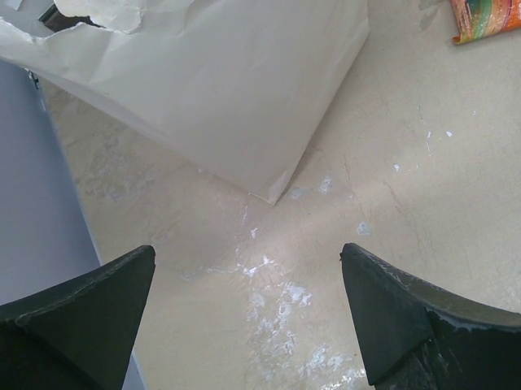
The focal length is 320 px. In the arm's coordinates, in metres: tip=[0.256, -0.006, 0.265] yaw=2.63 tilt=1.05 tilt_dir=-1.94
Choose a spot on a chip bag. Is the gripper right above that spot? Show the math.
Chip bag: at (482, 18)
Spot straight below the gripper: (305, 258)
Offset right in the picture: about 0.214 m
Offset up in the picture: about 0.270 m
Picture right, in the arm's axes = (cos(yaw), sin(yaw)) = (cos(2.63), sin(2.63)) = (-0.872, 0.490)
Picture up, in the arm's axes = (-sin(yaw), cos(yaw)) = (-0.490, -0.872)
Move = offset right * picture right + offset up * picture up = 0.214 * (-0.872, 0.490) + 0.270 * (-0.490, -0.872) = (-0.319, -0.131) m
Target = tip + move = (0.256, -0.006) + (-0.319, -0.131) = (-0.063, -0.137) m
Length of the move = sqrt((-0.319)^2 + (-0.131)^2) = 0.345 m
Lined up (within 0.02 m)? 0.345 >= 0.02, so no
